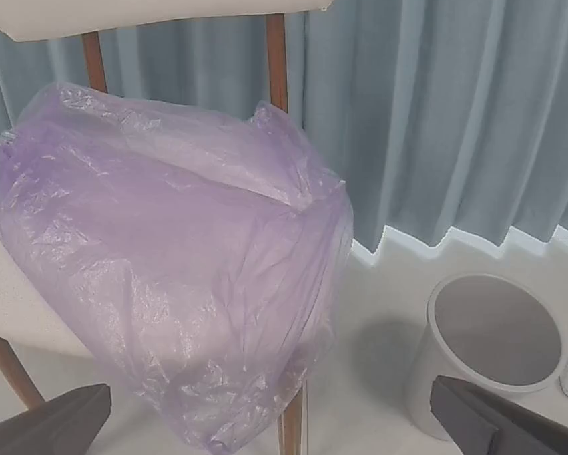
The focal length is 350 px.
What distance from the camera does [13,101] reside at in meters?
0.71

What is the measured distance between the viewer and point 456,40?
66.5 centimetres

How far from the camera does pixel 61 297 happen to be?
21.1 cm

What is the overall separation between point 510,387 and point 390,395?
0.941 ft

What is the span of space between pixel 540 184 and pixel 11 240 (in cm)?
118.5

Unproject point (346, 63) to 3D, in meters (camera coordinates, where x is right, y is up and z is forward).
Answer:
(0.142, 0.363, 0.720)

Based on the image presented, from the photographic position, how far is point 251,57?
2.349 feet

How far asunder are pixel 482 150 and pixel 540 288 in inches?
16.45

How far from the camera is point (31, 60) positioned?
2.274 feet

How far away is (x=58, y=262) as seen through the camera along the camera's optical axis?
0.21m

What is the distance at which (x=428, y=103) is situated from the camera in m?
0.78

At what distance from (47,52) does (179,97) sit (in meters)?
0.37

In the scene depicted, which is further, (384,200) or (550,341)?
(384,200)

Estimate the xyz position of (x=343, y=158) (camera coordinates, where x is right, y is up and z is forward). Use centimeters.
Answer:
(15.3, 17.7, 87.0)

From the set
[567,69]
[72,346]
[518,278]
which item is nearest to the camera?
[72,346]

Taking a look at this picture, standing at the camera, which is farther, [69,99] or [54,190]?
[69,99]

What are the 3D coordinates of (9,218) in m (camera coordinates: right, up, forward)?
(-0.208, 0.005, 0.216)

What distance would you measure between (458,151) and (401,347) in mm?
480

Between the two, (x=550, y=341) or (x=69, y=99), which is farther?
(x=550, y=341)

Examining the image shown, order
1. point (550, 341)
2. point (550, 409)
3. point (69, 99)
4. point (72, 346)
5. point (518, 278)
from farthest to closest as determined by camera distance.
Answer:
point (518, 278) > point (550, 409) > point (550, 341) > point (69, 99) > point (72, 346)

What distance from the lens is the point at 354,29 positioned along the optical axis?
0.69 meters

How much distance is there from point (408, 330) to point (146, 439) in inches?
23.21

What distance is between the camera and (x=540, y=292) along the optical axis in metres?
0.83
